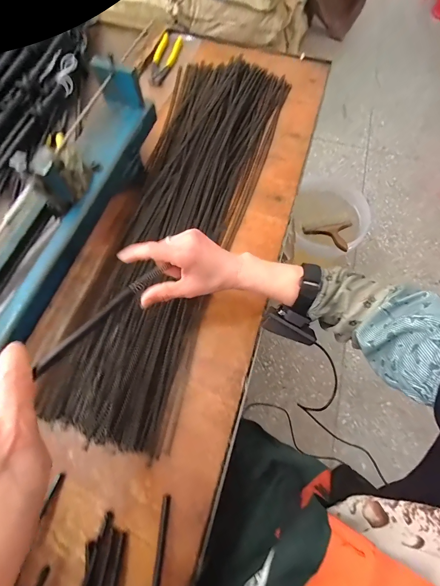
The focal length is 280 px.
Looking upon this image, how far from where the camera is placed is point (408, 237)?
1264 millimetres

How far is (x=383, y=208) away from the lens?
132.9cm

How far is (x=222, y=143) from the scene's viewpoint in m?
0.523

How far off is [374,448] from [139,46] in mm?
1367

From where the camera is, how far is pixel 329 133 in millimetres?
1611

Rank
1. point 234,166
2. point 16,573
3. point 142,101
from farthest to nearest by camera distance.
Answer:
1. point 234,166
2. point 142,101
3. point 16,573

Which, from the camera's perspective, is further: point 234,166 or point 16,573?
point 234,166

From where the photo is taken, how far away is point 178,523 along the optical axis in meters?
0.329

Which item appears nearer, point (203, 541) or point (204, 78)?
point (203, 541)

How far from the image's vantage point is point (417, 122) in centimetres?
152.6

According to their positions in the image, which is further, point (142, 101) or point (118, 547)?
point (142, 101)

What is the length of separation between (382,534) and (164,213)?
47.9 cm

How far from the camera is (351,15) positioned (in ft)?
5.431

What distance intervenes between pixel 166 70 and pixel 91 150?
1.147 ft

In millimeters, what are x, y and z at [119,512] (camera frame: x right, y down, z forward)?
(-121, 265, 332)

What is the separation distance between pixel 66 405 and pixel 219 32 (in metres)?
1.470

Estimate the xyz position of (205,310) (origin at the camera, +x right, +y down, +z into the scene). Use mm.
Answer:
(-22, 27, 430)

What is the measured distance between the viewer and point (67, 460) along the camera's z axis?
0.346 metres

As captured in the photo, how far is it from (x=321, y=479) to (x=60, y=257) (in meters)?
0.490

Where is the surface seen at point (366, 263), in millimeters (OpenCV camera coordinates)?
(650, -130, 1225)

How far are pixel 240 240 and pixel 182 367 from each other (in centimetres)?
23.0

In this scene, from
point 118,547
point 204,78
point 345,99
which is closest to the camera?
point 118,547

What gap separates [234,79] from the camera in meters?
0.560
